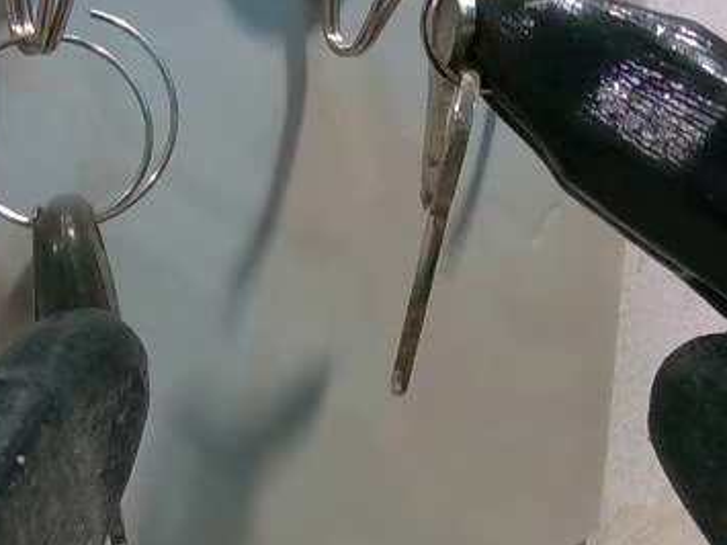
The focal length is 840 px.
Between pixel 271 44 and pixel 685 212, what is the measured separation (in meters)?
0.09

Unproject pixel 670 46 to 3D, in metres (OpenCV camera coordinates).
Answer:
(0.042, -0.031, 0.114)

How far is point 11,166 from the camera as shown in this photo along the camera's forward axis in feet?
0.45

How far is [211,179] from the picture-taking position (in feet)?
0.54

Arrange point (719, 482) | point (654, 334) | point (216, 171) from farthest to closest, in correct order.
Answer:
point (654, 334) → point (216, 171) → point (719, 482)

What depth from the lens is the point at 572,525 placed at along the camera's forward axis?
0.29 m

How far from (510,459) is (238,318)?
11.7 centimetres

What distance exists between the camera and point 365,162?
0.19 metres

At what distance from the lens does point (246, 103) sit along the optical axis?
0.17 meters

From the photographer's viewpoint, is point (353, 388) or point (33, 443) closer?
point (33, 443)

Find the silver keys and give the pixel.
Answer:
[433, 189]

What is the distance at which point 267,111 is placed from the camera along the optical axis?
17.0 cm

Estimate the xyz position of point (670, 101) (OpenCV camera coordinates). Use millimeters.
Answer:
(41, -23, 113)

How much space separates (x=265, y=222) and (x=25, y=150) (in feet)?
0.17

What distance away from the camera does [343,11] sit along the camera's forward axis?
0.580 feet

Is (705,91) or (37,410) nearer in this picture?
(37,410)

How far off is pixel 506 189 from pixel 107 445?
0.527 ft

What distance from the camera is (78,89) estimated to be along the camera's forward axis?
142mm
